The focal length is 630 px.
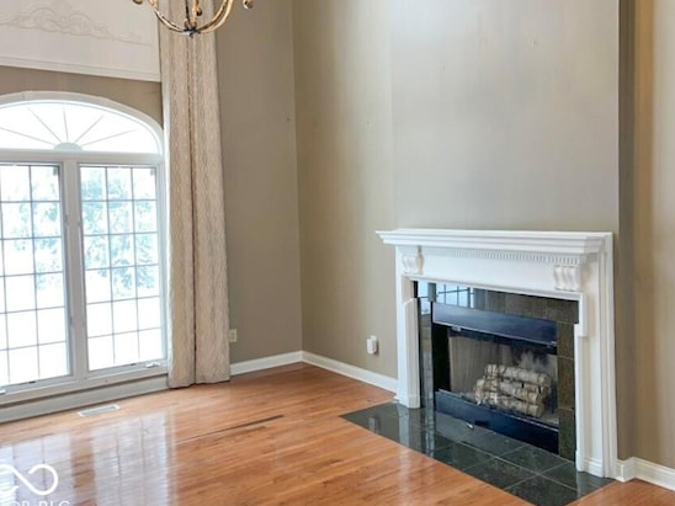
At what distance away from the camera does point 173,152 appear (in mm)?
5124

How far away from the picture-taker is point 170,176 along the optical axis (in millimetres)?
5140

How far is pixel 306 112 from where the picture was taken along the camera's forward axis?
5815mm

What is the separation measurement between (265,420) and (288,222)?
213 cm

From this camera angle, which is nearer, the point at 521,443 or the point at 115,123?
the point at 521,443

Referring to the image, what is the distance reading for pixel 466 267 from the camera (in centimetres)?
403

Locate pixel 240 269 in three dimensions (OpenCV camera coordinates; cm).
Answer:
(-89, 15, 576)

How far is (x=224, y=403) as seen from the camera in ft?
16.1

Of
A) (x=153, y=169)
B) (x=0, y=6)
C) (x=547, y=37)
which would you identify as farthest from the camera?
(x=153, y=169)

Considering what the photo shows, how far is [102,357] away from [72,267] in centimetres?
78

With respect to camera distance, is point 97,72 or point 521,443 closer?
point 521,443

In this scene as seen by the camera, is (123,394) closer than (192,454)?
No

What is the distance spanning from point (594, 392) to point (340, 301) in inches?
103

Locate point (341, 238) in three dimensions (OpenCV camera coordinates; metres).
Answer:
(0.04, -0.13, 5.51)

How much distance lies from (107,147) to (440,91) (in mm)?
2680

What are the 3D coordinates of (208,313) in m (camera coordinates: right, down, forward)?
(-1.10, 0.51, 5.38)

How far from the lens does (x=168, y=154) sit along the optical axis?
5129 mm

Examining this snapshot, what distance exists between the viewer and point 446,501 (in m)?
3.15

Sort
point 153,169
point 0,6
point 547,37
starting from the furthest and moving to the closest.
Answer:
point 153,169 > point 0,6 > point 547,37

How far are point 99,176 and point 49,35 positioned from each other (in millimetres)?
1099

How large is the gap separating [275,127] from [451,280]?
100 inches

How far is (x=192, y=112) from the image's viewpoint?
5.22 meters

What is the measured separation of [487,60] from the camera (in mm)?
3817
